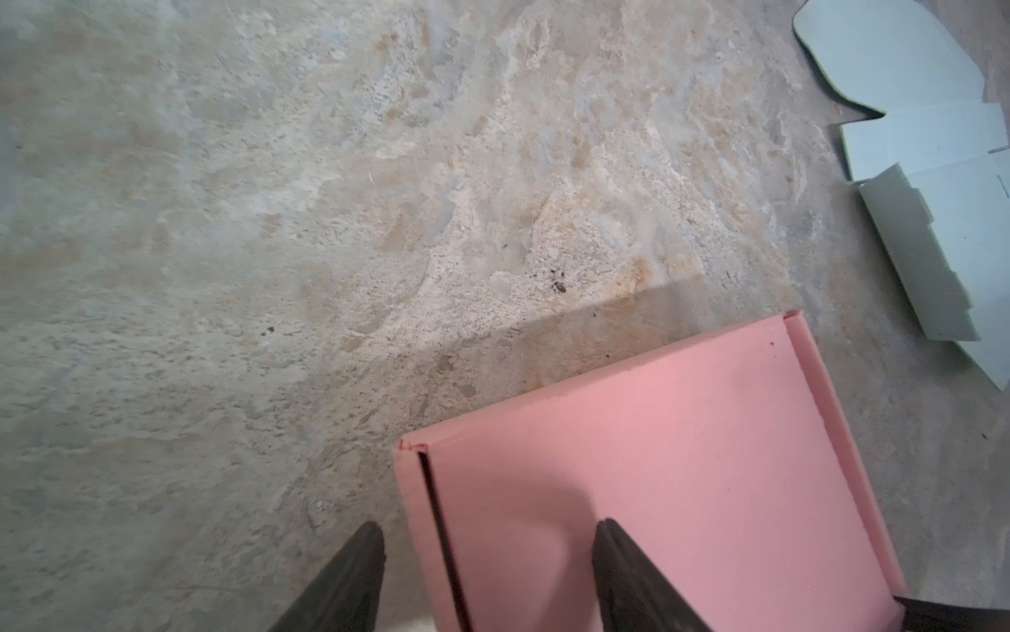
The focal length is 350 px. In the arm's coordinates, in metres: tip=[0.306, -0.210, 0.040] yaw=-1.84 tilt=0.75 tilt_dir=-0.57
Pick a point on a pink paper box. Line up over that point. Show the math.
Pink paper box: at (696, 442)
Going straight down, the gripper lands at: (485, 540)
Gap right in the picture ~ 0.069 m
Gap up in the picture ~ 0.023 m
Picture right, in the arm's axes = (cos(yaw), sin(yaw)) = (cos(-1.84), sin(-1.84)) = (-0.266, -0.964)
Picture up, in the arm's axes = (-sin(yaw), cos(yaw)) = (0.964, -0.266)
Move = gap right * picture right + gap up * picture up = 0.069 * (-0.266, -0.964) + 0.023 * (0.964, -0.266) = (0.004, -0.073) m
Target = tip + move = (0.306, -0.210) + (0.004, -0.073) = (0.310, -0.283) m
Distance to move = sqrt(0.004**2 + (-0.073)**2) = 0.073 m
Lined up before moving (within 0.02 m)? 0.073 >= 0.02, so no
